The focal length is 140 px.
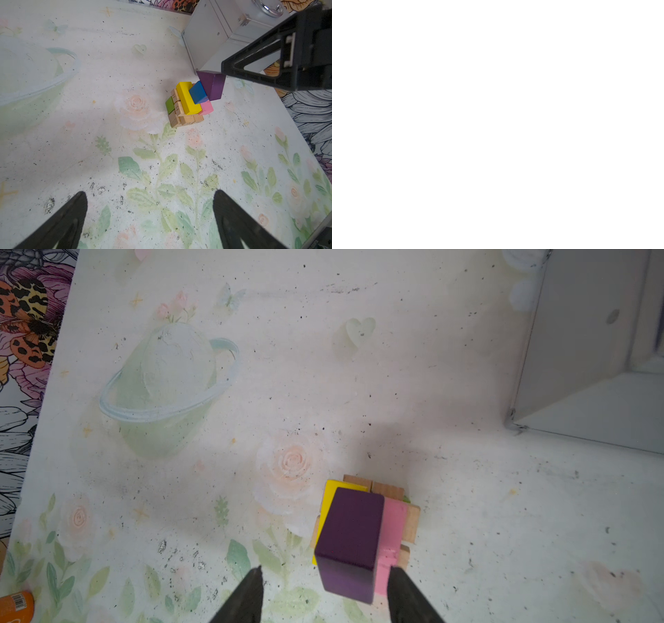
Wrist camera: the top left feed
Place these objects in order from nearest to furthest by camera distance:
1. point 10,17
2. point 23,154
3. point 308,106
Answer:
point 23,154 → point 10,17 → point 308,106

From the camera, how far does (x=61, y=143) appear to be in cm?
21.5

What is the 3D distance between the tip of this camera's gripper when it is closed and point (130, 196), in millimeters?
163

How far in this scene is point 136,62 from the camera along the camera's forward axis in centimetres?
34.0

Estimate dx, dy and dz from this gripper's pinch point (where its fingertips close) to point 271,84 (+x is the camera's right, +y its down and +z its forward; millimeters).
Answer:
(126, -89, 71)

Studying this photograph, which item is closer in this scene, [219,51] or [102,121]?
[102,121]

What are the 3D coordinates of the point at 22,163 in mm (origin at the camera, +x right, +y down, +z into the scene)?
(-210, 54, 186)

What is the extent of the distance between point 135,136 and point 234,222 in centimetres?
21.8

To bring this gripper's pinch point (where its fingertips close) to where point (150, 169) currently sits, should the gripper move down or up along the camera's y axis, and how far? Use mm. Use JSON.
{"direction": "down", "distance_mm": 32}

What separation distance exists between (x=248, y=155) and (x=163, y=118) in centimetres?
24.6

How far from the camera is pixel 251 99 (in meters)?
0.494

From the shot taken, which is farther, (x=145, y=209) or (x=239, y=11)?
(x=239, y=11)

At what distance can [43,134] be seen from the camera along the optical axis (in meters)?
0.207

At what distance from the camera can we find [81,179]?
0.211 metres

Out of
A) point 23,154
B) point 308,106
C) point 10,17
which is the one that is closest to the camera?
point 23,154

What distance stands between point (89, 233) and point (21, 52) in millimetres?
321

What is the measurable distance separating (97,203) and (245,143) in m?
0.376

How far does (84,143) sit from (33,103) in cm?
10.7

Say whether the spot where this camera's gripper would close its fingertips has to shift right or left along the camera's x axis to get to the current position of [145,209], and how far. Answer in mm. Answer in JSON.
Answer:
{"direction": "left", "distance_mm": 24}

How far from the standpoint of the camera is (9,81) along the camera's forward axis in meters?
0.209

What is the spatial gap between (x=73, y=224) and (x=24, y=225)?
0.178m

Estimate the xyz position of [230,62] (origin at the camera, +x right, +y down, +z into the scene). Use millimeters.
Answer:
(84, -76, 191)

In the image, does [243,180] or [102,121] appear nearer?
[102,121]

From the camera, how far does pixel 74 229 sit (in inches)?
3.04

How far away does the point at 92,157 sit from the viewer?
229 mm

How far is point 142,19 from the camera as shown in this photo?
0.407m

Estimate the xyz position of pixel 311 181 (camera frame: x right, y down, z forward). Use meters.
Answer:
(0.424, 0.155, 0.466)
